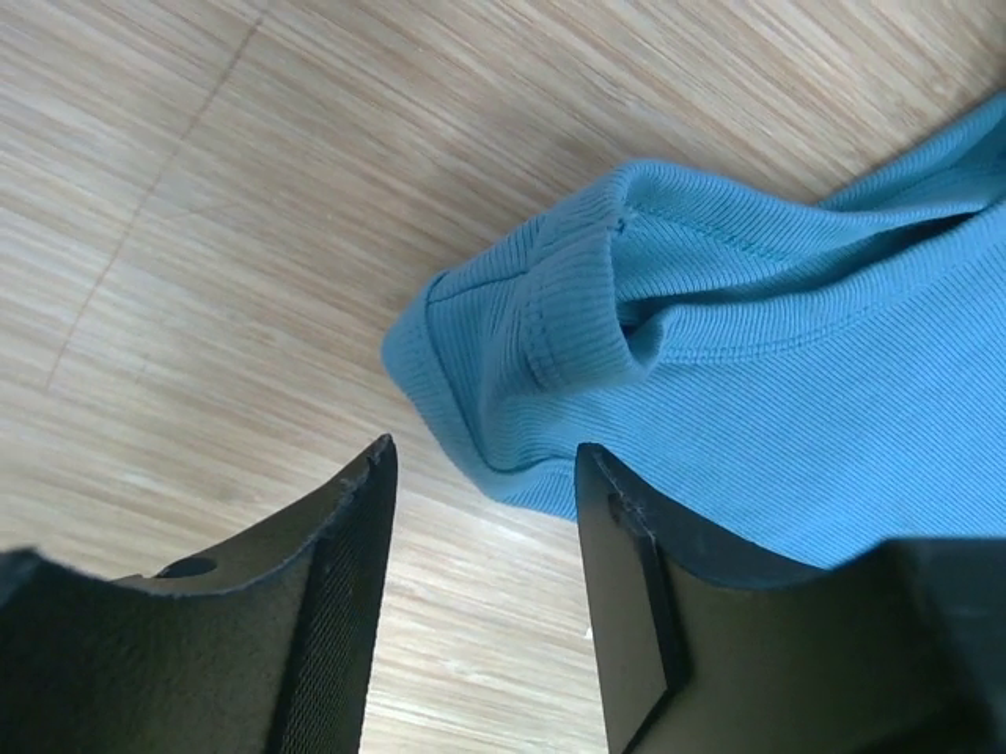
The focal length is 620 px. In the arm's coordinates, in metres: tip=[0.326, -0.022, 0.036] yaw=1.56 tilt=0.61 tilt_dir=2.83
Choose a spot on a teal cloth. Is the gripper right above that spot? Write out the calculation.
Teal cloth: at (791, 362)
Going straight down, the gripper lands at: (483, 441)
Offset right in the image ≈ 0.097 m
Offset up in the image ≈ 0.012 m
Image right, in the arm's axes = (cos(yaw), sin(yaw)) = (cos(1.56), sin(1.56)) = (0.011, 1.000)
Image up, in the arm's axes = (-sin(yaw), cos(yaw)) = (-1.000, 0.011)
Move = offset right * image right + offset up * image up = 0.097 * (0.011, 1.000) + 0.012 * (-1.000, 0.011) = (-0.011, 0.097) m
Goal = tip + move = (0.326, -0.022) + (-0.011, 0.097) = (0.315, 0.075) m
Length of the move = sqrt((-0.011)^2 + 0.097^2) = 0.098 m
Lined up (within 0.02 m)? 0.098 >= 0.02, so no
